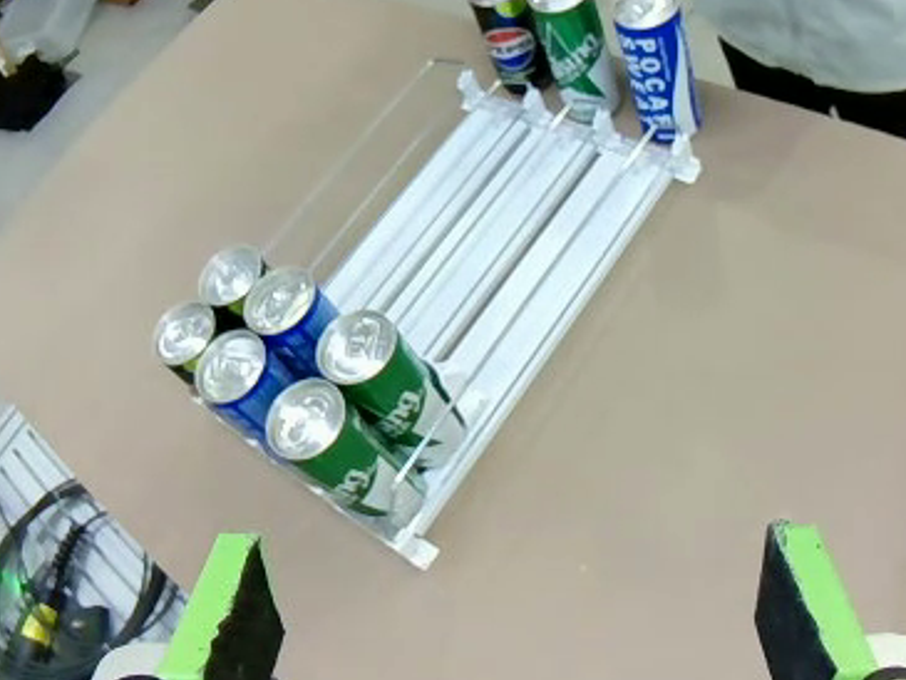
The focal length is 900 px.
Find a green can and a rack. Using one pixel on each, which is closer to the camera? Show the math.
Green can: pixel (363, 353), depth ≈ 52.1 cm
Rack: pixel (472, 222), depth ≈ 74.2 cm
Depths: 52.1 < 74.2
Answer: green can
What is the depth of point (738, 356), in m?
0.61
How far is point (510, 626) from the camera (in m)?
0.55
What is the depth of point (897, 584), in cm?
49.4
